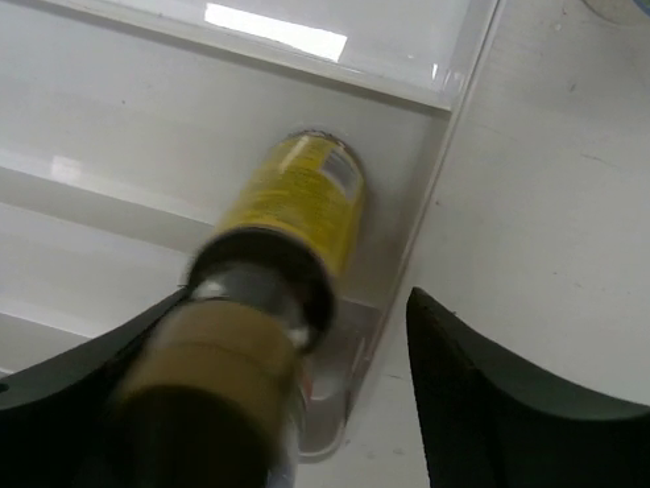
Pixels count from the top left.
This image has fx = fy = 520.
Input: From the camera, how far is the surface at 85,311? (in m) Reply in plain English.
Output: Maybe 0.257 meters.
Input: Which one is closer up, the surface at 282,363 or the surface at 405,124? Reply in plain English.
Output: The surface at 282,363, I think.
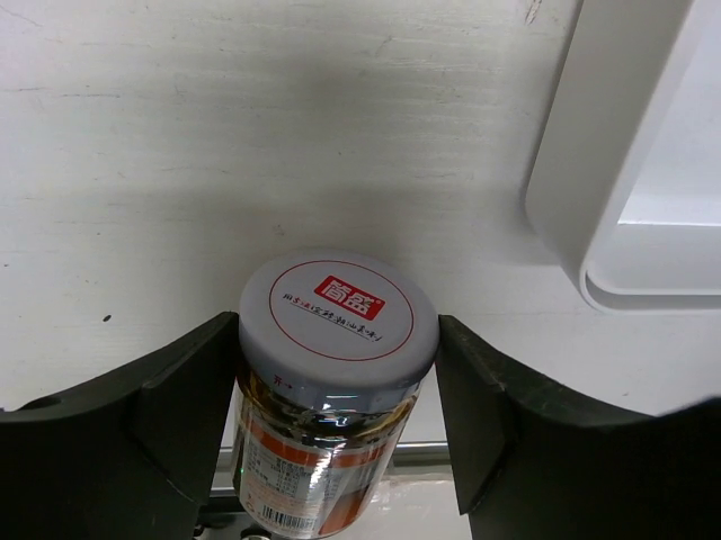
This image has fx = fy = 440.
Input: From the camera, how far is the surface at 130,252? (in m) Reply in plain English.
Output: Maybe 0.154 meters.
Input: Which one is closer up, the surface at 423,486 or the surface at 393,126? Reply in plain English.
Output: The surface at 393,126, I think.
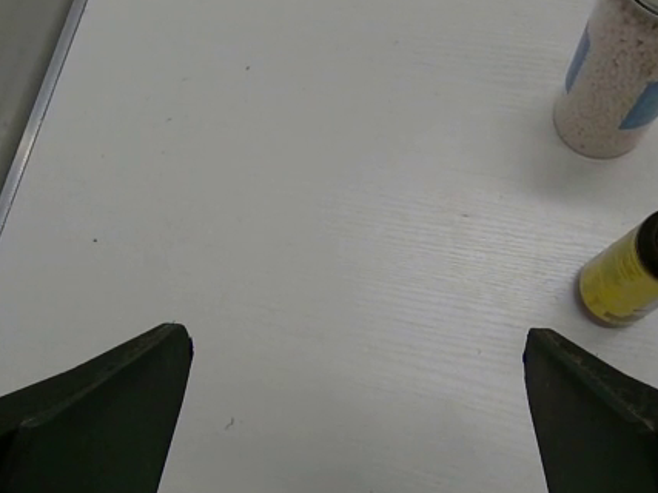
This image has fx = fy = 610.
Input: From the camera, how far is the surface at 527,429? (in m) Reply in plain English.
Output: Maybe 0.336 meters.
